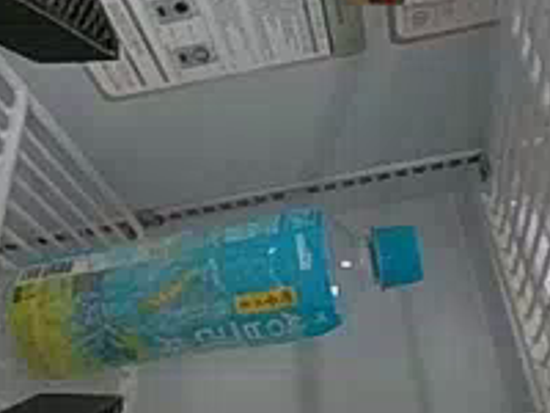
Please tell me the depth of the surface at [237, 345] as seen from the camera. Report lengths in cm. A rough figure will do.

30 cm

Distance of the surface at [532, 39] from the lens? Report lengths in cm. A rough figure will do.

29 cm

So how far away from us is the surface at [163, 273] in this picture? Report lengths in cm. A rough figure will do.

29 cm

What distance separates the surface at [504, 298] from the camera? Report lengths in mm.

422 mm

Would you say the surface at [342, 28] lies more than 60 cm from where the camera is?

No

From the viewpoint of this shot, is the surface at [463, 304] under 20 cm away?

No

